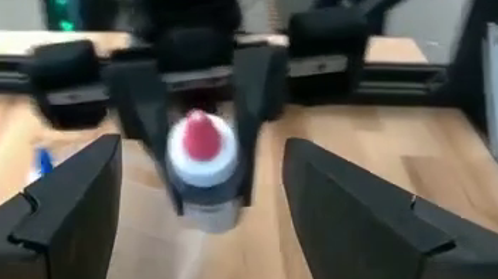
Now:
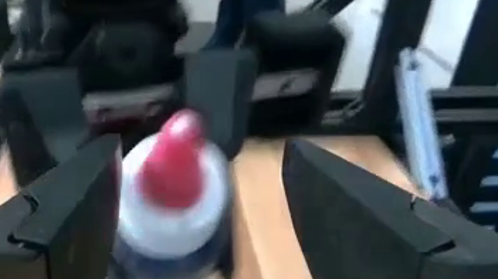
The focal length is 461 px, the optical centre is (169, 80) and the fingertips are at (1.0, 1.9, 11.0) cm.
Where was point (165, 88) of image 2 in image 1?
[223, 69]
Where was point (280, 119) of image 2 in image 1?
[323, 92]
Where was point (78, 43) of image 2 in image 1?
[160, 38]
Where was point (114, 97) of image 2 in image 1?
[185, 75]
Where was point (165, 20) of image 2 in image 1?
[223, 20]
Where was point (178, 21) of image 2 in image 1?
[233, 19]
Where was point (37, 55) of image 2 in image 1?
[132, 45]
